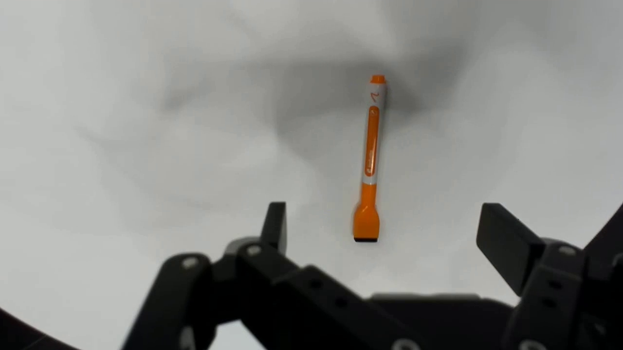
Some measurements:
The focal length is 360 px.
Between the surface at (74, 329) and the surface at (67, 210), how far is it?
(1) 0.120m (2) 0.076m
(1) 0.120m
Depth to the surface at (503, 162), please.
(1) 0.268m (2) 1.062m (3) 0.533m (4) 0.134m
(1) 0.268m
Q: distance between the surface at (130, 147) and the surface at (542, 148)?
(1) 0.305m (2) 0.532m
(1) 0.305m
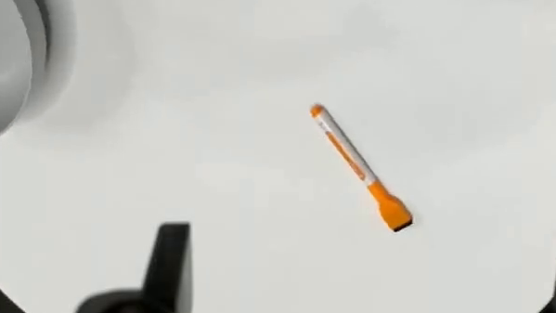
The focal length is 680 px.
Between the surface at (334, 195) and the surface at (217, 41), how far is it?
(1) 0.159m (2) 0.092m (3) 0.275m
(1) 0.159m
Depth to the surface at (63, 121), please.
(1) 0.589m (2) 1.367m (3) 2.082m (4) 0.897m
(1) 0.589m
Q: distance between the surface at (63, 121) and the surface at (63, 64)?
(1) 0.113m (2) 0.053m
(2) 0.053m
